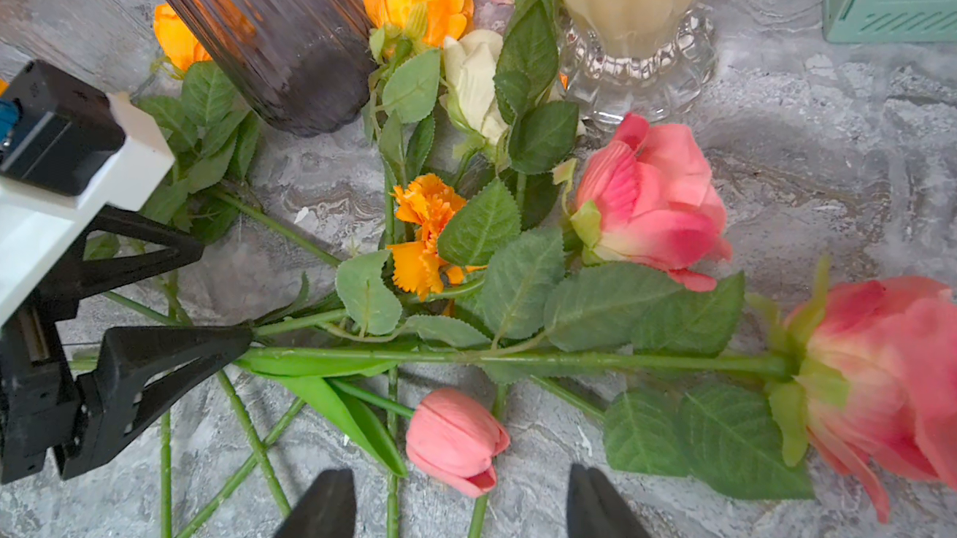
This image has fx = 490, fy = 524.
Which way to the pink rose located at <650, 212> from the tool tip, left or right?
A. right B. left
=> A
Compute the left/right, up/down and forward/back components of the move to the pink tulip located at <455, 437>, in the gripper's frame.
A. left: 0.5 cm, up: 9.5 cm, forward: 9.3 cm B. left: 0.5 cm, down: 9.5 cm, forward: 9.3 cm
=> B
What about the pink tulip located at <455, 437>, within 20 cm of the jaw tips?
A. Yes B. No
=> A
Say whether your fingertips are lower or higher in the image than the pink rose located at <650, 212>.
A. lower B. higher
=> A
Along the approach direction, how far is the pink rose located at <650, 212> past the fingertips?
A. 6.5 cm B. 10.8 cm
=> B
